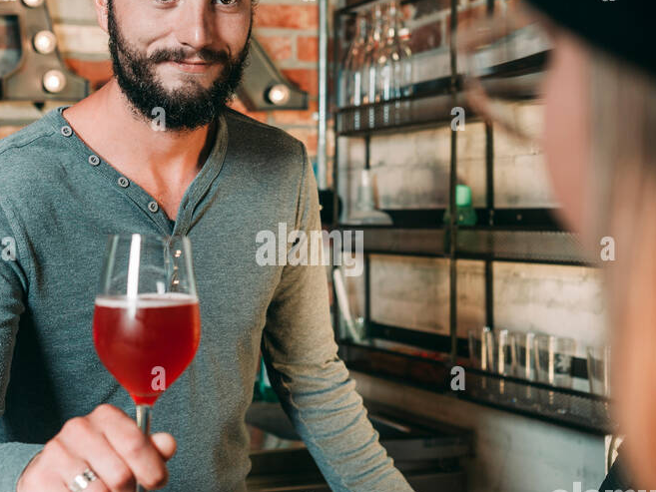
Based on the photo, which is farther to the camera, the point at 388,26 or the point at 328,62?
the point at 328,62

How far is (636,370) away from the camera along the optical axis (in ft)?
1.60

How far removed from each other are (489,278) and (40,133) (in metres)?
1.44

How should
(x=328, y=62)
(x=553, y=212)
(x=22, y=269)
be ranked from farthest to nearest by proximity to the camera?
(x=328, y=62) > (x=553, y=212) > (x=22, y=269)

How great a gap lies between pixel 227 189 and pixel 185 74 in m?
0.18

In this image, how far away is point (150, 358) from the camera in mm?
989

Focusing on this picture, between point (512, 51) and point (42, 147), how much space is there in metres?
1.06

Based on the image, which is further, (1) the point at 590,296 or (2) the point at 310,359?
(1) the point at 590,296

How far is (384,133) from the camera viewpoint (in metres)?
3.12

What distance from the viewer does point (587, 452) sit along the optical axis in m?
2.13

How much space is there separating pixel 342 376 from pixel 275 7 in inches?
78.2

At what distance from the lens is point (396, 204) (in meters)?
3.08

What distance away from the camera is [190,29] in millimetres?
1496

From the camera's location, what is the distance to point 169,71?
4.82 feet

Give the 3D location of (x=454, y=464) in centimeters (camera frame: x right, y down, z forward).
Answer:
(30, 51, 248)

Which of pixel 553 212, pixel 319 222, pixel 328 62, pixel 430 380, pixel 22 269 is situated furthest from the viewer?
pixel 328 62

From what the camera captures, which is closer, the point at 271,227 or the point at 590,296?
the point at 271,227

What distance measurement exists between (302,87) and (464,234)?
110cm

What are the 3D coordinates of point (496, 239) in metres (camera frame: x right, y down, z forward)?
(0.36, -0.01, 2.30)

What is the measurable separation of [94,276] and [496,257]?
1119 mm

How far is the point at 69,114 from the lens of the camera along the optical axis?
5.01 ft

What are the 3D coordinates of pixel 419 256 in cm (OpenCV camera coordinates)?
(25, 3, 287)

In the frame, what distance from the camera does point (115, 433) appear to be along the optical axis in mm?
840
